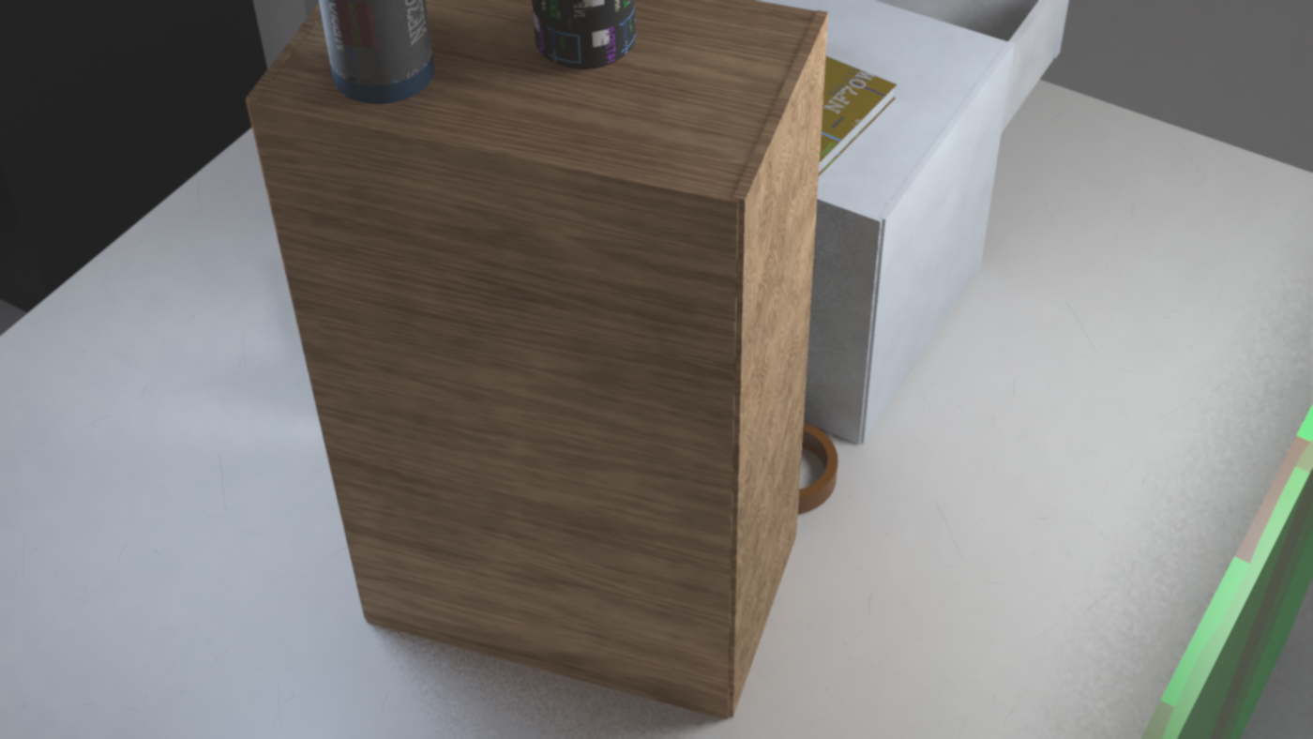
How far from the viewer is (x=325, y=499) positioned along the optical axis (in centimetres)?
166.7

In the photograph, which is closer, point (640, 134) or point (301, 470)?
point (640, 134)

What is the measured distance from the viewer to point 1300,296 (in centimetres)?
182.4

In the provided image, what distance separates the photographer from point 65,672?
1.542 metres

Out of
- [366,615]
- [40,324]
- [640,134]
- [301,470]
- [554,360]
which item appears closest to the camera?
[640,134]

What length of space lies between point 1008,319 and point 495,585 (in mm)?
629

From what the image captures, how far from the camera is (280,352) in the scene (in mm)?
1797

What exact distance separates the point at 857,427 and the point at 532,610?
38.0 centimetres

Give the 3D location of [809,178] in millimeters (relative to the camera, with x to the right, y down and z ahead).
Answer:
(108, -135, 1290)

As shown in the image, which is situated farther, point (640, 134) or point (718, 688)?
point (718, 688)

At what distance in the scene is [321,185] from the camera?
3.921 feet

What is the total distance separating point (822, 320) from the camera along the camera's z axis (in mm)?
1612

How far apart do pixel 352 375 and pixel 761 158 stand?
0.381 metres

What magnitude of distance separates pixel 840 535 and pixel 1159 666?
29.3 centimetres

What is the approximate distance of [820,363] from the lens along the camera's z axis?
5.419 ft

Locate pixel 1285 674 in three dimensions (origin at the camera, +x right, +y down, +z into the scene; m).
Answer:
(0.829, 0.402, 2.409)

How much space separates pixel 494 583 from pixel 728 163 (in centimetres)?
49.2

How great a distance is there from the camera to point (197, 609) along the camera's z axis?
1.585m

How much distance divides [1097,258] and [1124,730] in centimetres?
56.2

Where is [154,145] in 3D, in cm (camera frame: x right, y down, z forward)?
(-80.0, -35.6, 291.2)

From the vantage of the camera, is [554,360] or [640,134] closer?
[640,134]

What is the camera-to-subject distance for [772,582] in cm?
154.7

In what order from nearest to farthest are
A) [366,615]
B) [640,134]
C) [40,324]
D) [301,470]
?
[640,134] < [366,615] < [301,470] < [40,324]
